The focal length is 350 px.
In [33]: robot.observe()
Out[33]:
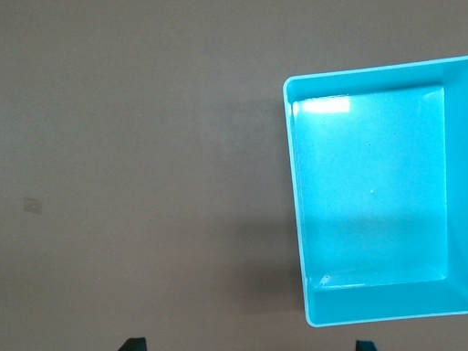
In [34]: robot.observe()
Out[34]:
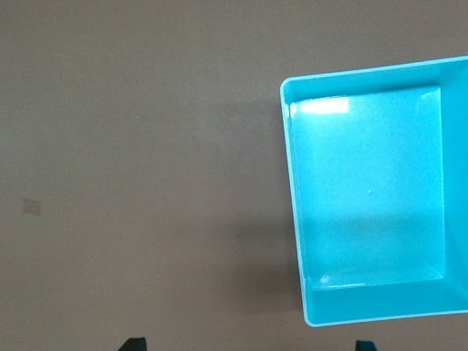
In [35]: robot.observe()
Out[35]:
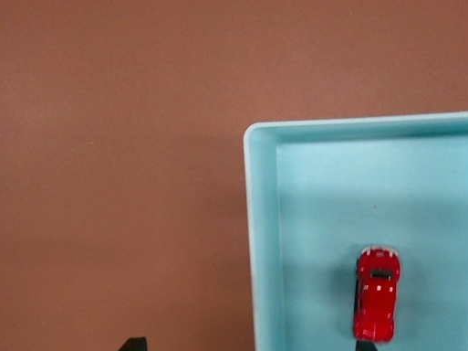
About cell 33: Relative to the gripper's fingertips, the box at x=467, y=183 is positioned 26.9 centimeters to the right, 7.4 centimeters up and 31.5 centimeters forward.
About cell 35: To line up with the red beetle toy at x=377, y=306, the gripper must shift right.
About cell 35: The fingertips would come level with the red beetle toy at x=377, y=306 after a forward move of 19.9 centimeters.
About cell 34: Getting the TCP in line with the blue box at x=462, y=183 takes 26.6 centimeters to the right and 7.4 centimeters up.
